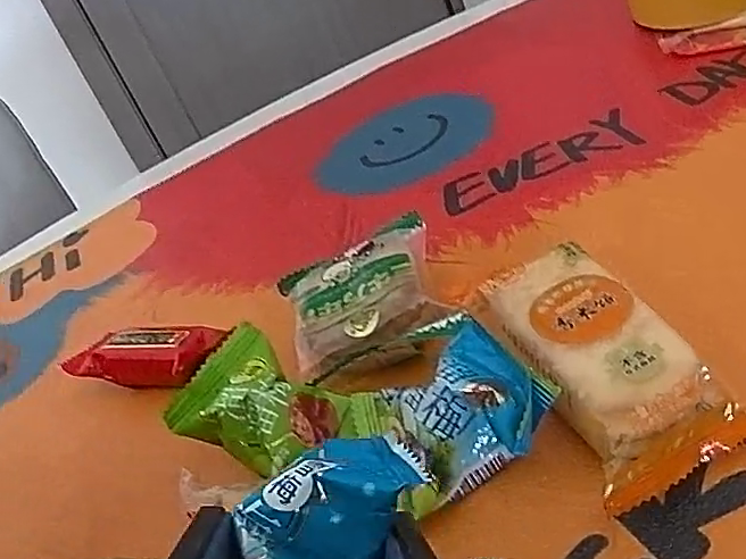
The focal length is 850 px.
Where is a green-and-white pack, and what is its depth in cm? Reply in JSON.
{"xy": [364, 303], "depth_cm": 27.7}
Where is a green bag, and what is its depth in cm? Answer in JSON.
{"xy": [250, 411], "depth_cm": 25.1}
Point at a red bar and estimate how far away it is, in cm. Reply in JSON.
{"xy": [142, 358], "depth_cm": 31.9}
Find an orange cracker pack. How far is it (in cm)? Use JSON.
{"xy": [620, 372], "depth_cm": 20.7}
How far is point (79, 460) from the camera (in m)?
0.32
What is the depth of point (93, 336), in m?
0.38
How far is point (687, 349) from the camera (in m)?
0.20
